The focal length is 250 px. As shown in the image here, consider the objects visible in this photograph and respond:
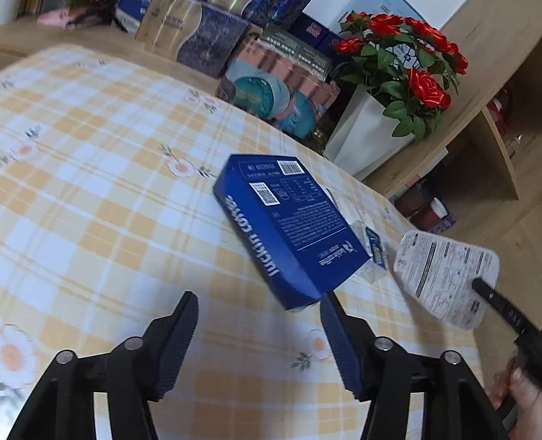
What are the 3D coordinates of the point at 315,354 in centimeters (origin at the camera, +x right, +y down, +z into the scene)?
(4.1, 11.8, 19.8)

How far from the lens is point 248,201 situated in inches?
8.29

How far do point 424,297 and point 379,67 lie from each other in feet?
1.226

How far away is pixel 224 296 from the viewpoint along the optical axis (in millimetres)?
186

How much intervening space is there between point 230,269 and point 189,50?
543 mm

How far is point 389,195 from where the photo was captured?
557 millimetres

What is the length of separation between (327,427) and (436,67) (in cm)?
58.0

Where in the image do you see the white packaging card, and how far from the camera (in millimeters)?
(449,281), 271 millimeters

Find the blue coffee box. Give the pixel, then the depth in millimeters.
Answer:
[288,224], 219 millimeters

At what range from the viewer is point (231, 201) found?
21.3cm

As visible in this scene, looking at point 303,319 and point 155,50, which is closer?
point 303,319

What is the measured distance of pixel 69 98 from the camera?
205mm

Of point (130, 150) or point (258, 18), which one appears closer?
point (130, 150)

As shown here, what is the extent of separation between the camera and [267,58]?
1.225 ft

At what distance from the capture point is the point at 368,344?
74 mm

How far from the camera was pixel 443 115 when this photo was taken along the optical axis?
0.447m

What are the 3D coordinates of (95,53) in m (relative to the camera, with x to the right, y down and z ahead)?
(-0.308, -0.307, 0.293)

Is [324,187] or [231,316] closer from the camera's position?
[231,316]

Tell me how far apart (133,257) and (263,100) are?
373 mm
